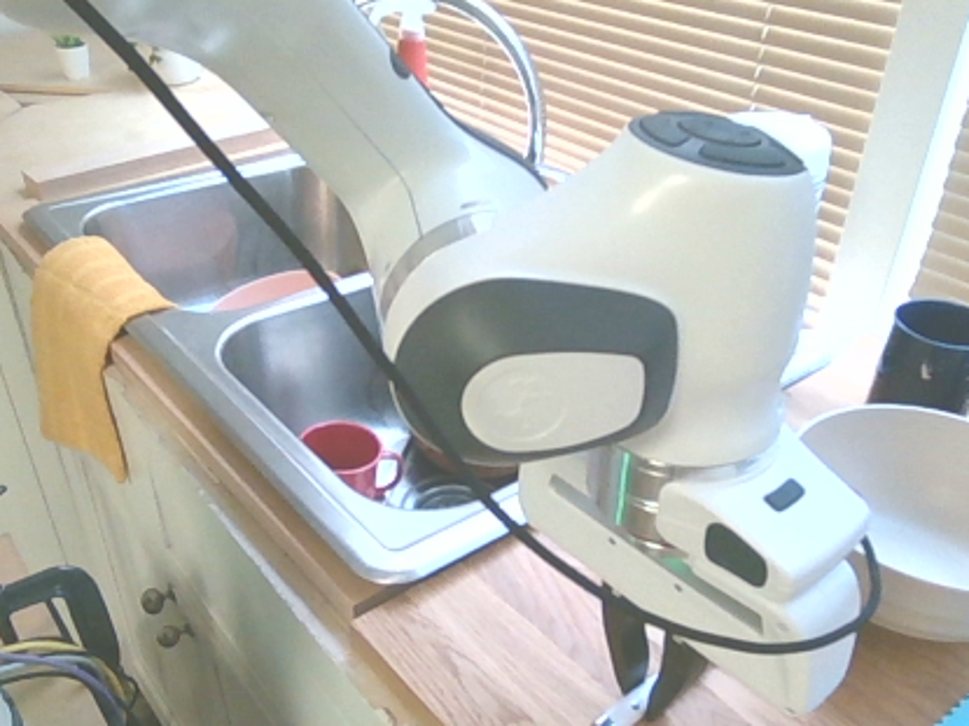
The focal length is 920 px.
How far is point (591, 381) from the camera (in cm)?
34.3
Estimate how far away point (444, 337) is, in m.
0.338
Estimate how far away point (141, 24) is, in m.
0.290
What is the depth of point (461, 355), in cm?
33.6
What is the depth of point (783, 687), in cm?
42.3
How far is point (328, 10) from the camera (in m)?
0.366
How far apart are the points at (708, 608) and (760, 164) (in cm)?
21.5
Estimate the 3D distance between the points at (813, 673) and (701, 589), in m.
0.063
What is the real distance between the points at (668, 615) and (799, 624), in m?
0.089
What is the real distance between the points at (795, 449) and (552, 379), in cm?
14.7
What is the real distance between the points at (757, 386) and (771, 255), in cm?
5.9
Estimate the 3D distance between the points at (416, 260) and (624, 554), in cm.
20.5
